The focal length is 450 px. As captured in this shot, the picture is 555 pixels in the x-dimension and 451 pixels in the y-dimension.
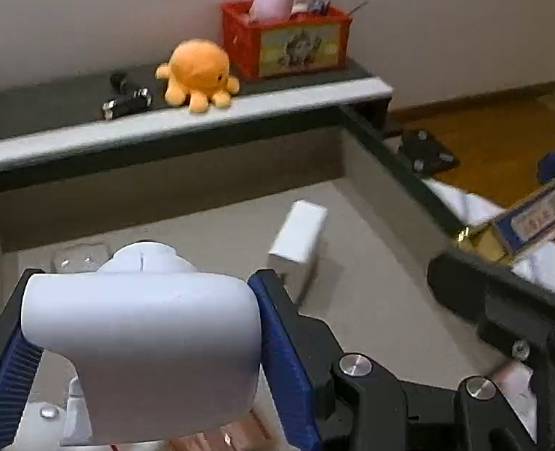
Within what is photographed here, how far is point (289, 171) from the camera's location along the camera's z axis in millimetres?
354

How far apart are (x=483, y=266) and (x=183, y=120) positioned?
943 millimetres

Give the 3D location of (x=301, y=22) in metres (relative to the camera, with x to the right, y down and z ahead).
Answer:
(0.085, -0.528, 1.110)

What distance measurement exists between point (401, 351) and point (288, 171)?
167 millimetres

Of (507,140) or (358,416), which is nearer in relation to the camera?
(358,416)

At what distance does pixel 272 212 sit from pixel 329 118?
0.088 metres

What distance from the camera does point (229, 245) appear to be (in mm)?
305

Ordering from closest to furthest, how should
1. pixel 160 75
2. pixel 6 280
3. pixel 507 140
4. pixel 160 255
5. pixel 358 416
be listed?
1. pixel 358 416
2. pixel 160 255
3. pixel 6 280
4. pixel 160 75
5. pixel 507 140

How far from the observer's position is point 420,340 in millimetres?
265

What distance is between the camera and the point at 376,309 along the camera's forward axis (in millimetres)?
280

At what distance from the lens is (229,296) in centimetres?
9.5

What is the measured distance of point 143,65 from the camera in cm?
117.1

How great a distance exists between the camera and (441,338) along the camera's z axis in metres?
0.267

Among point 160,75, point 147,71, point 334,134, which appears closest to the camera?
point 334,134

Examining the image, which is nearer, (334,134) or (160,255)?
(160,255)

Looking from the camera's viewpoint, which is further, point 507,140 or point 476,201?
point 507,140

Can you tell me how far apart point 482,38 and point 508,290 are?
2123 millimetres

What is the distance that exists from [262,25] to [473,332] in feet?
3.278

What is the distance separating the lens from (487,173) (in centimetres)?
167.2

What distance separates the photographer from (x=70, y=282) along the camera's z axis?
8.9 centimetres

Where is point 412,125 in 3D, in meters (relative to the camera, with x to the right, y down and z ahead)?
(0.609, -0.407, 1.866)

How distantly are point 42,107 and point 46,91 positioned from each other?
8.8 centimetres

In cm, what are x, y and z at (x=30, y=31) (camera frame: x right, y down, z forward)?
(-64.2, -51.8, 97.7)
